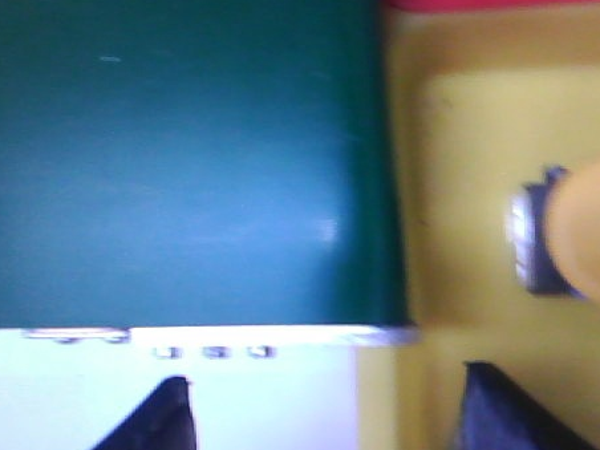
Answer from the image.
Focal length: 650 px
- How far forward must the end effector still travel before its fingertips come level with the yellow tray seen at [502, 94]? Write numbers in words.
- fifteen centimetres
- Are the gripper and the yellow tray aligned to within 5 centimetres?
- nope
